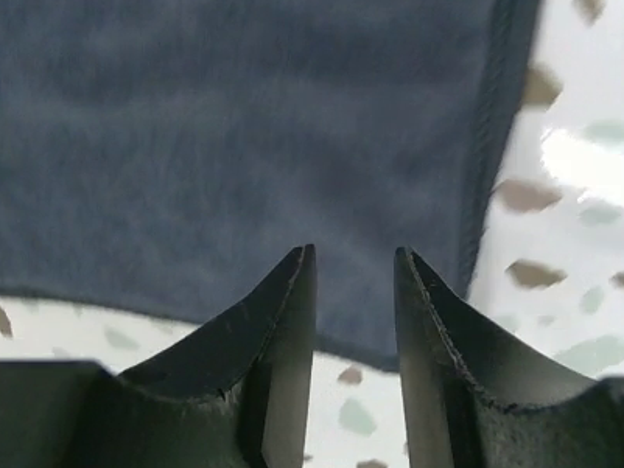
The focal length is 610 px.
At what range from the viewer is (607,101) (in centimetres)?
17.8

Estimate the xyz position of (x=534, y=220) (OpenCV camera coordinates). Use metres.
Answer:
(0.076, -0.005, 0.203)

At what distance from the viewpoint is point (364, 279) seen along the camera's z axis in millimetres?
233

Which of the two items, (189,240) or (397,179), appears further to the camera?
(189,240)

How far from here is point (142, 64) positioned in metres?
0.214

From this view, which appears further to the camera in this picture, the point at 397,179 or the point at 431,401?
the point at 397,179

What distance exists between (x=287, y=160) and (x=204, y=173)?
0.032 metres

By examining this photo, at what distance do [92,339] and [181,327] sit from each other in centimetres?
4.8

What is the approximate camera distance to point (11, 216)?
267 mm

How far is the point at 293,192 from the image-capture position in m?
0.223

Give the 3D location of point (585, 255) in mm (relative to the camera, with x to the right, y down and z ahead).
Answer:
(94, 8, 204)

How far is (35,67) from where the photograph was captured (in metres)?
0.227

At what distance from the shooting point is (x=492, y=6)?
0.174 metres

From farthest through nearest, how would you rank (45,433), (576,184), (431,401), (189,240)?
(189,240)
(576,184)
(431,401)
(45,433)

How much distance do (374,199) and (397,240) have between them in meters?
0.018

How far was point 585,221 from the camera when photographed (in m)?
0.199

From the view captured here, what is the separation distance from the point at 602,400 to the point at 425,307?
69 millimetres

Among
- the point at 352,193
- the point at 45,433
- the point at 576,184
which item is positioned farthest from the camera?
the point at 352,193

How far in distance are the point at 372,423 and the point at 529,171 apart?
13.2cm

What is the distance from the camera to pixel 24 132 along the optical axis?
0.797ft

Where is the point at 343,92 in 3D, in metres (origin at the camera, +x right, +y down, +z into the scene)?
(0.010, -0.047, 0.200)

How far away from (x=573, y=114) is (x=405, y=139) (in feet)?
0.177

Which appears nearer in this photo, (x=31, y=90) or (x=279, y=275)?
(x=279, y=275)
